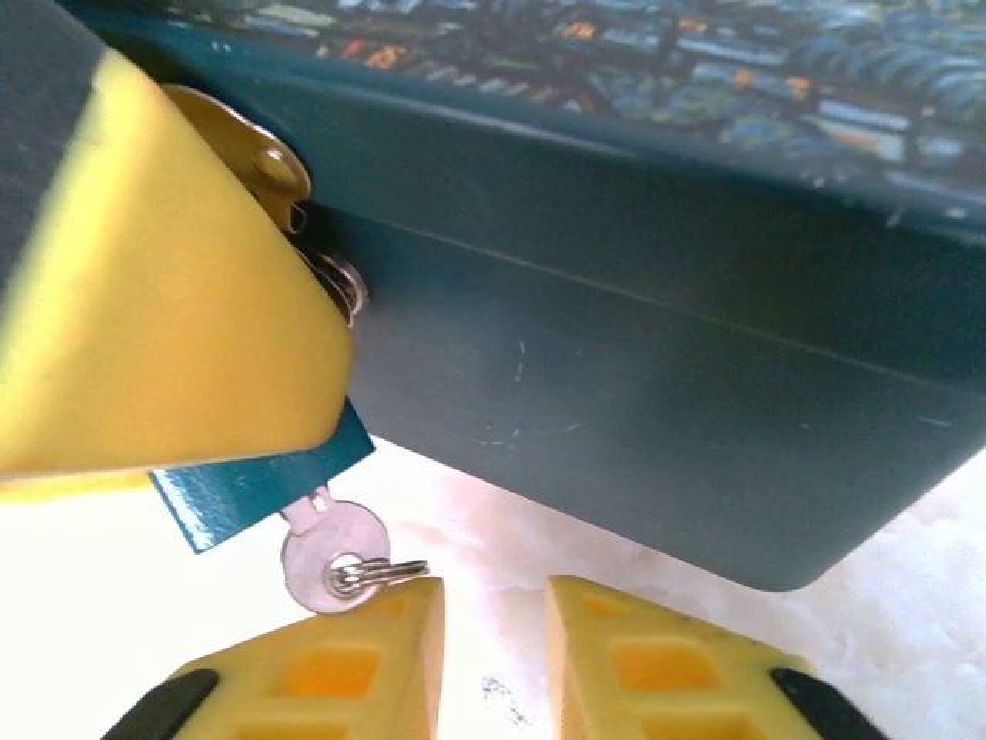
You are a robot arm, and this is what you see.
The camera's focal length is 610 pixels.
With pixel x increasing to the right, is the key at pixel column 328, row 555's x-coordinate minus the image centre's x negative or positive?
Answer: negative
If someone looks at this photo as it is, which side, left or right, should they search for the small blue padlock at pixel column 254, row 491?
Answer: left
